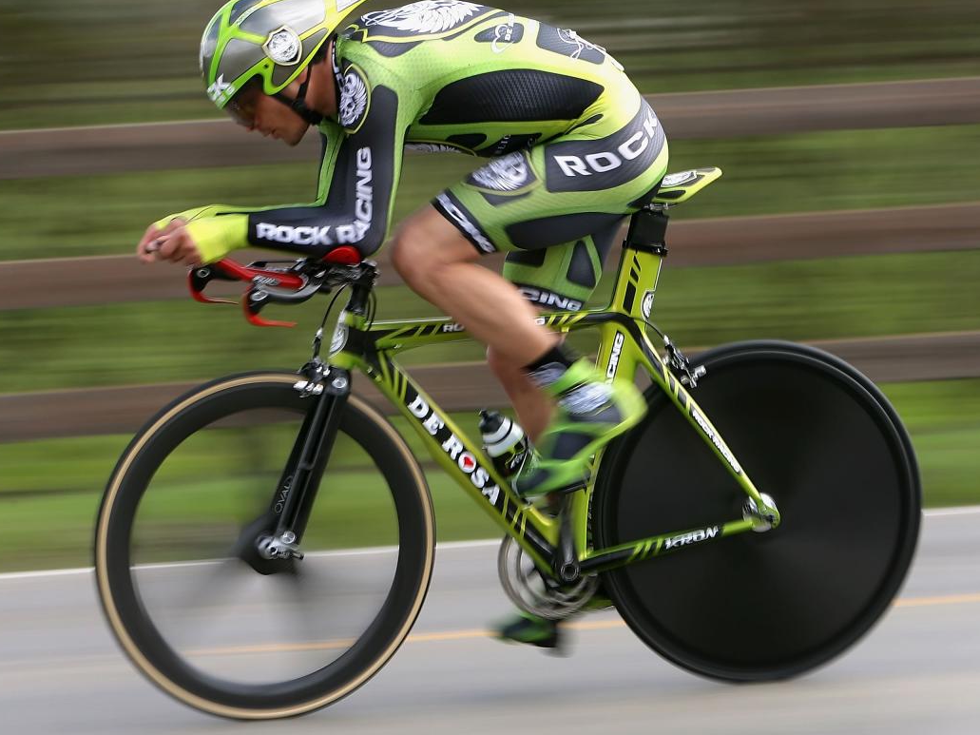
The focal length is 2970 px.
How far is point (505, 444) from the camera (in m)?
7.39
